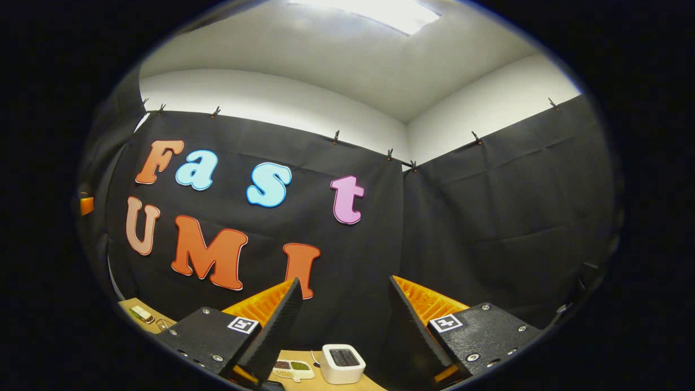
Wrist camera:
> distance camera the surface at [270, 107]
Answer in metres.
1.576 meters
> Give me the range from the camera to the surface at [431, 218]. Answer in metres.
0.840 meters
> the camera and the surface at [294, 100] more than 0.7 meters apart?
yes
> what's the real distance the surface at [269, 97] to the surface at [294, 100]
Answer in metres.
0.292 meters
